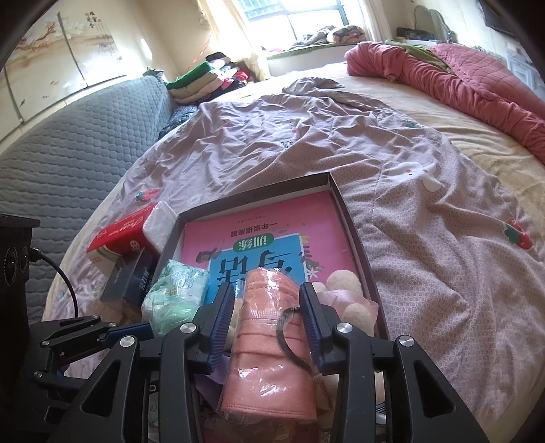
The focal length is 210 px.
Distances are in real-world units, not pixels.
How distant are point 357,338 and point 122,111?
147.7cm

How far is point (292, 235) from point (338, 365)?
178 millimetres

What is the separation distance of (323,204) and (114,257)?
30.8 centimetres

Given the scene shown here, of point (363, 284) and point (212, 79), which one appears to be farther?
point (212, 79)

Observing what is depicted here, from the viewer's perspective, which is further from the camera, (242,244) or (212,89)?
(212,89)

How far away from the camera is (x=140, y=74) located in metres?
1.26

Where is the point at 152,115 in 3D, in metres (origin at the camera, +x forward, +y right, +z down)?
(1.152, -0.821, -0.837)

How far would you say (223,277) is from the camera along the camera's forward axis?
22.8cm

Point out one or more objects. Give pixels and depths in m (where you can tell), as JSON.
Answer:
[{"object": "box", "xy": [347, 218], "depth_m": 0.197}, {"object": "grey headboard", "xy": [68, 136]}]

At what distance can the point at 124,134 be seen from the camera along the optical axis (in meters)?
0.90

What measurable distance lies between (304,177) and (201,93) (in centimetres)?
178.0

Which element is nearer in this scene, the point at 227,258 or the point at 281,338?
the point at 281,338

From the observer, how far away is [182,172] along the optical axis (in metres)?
0.47

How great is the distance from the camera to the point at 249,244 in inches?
9.79

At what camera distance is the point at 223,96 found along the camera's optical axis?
53.68 inches

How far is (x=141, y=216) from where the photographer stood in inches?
9.89

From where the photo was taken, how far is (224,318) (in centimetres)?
9.5

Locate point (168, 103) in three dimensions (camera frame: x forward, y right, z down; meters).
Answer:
(1.355, -0.827, -1.078)
